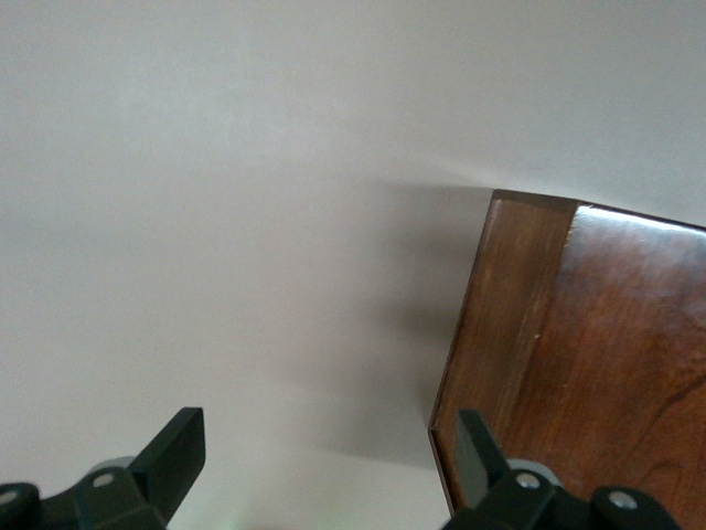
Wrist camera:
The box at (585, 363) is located 28 cm from the end effector's fingertips.
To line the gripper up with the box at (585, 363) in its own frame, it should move 20 cm right and 3 cm down.
